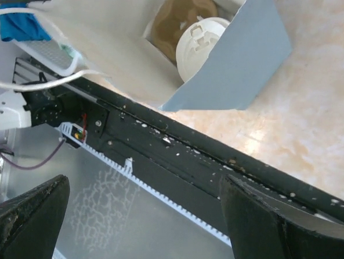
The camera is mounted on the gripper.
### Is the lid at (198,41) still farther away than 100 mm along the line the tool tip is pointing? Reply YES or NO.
YES

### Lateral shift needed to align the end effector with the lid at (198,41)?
I need to move sideways to line up with the lid at (198,41), and the move is 63 mm right.

